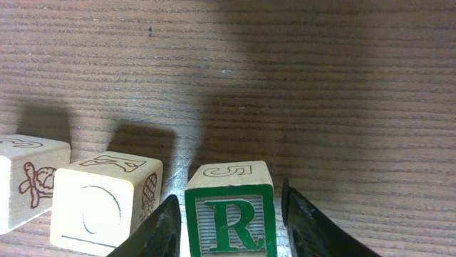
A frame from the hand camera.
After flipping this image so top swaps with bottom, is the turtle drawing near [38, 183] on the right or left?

left

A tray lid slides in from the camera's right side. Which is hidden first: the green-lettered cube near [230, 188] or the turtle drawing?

the green-lettered cube

